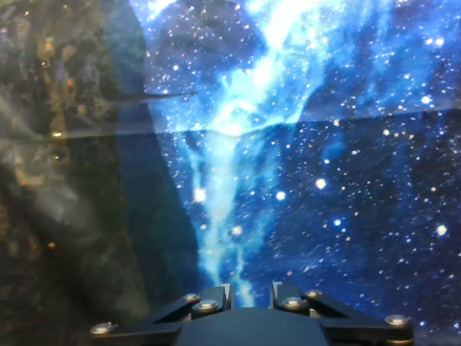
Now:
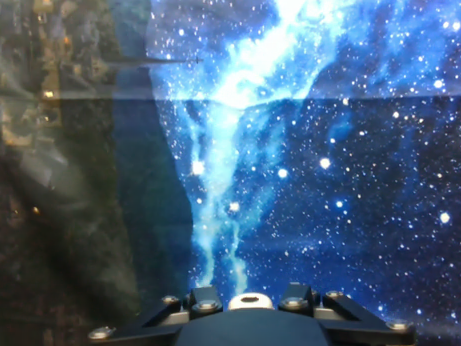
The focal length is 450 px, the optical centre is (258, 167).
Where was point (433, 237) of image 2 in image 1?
[431, 250]
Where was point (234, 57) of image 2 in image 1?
[227, 87]
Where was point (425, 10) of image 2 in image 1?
[408, 28]
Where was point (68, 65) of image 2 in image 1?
[73, 106]
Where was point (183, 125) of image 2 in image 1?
[183, 155]
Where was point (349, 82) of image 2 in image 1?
[338, 104]
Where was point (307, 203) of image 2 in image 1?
[306, 223]
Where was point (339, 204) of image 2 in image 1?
[337, 222]
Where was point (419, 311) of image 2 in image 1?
[422, 323]
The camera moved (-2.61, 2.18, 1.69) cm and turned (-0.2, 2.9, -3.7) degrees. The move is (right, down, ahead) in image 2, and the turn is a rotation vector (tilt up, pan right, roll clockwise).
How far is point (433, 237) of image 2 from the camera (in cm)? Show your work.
In image 1: (431, 250)
Lens distortion: small
Corrected for the turn = (431, 250) rotated by (0.2, -2.9, 3.7) degrees = (400, 257)
Disparity in x = 400 - 433 = -33 px
Pixels from centre = 400 - 258 = 142 px
Depth = (focal length * move right - pixels from centre * move ahead) / disparity = (450 * (-2.61) - 142 * 1.69) / (-33) = (-1174.5 - 239.98) / (-33) = -1414.48 / (-33) = 42.9 cm
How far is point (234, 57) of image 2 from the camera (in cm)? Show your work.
In image 1: (227, 87)
Lens distortion: small
Corrected for the turn = (227, 87) rotated by (0.2, -2.9, 3.7) degrees = (209, 82)
Disparity in x = 209 - 234 = -25 px
Pixels from centre = 209 - 258 = -49 px
Depth = (focal length * move right - pixels from centre * move ahead) / disparity = (450 * (-2.61) - (-49) * 1.69) / (-25) = (-1174.5 - (-82.81)) / (-25) = -1091.69 / (-25) = 43.7 cm
